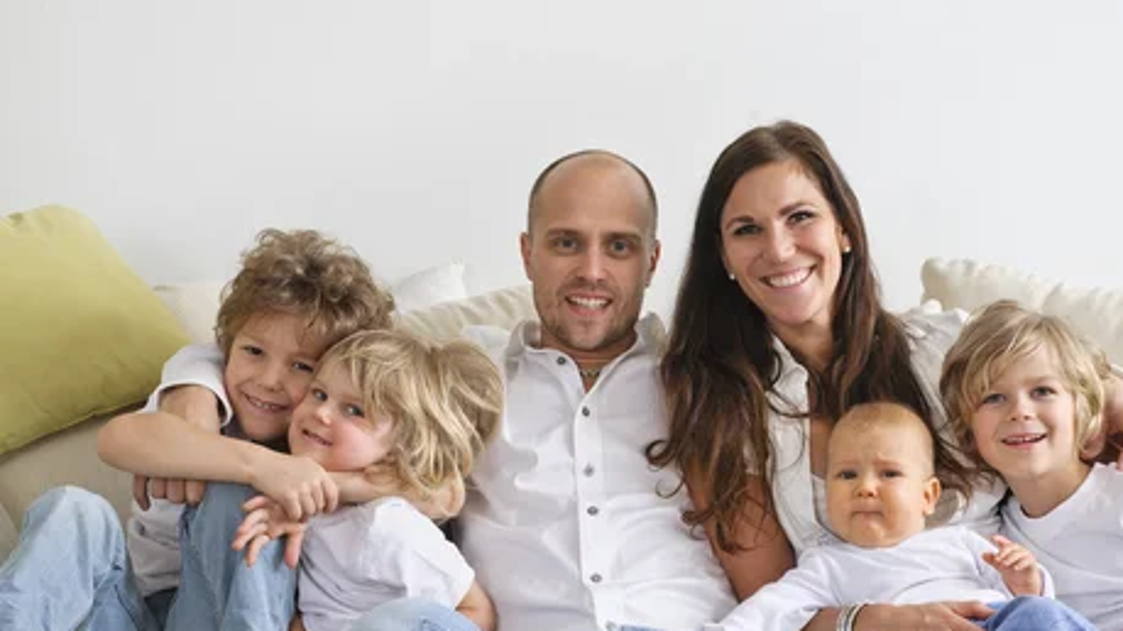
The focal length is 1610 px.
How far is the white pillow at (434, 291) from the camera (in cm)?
277.9
